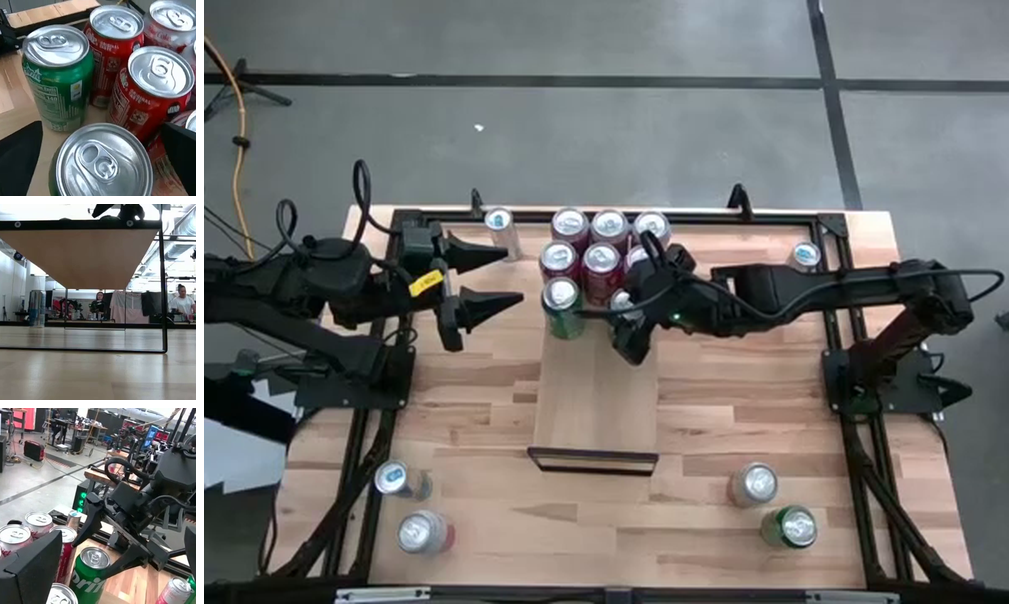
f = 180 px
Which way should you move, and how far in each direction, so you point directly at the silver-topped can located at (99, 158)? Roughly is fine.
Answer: 0.00 metres left, 0.01 metres down
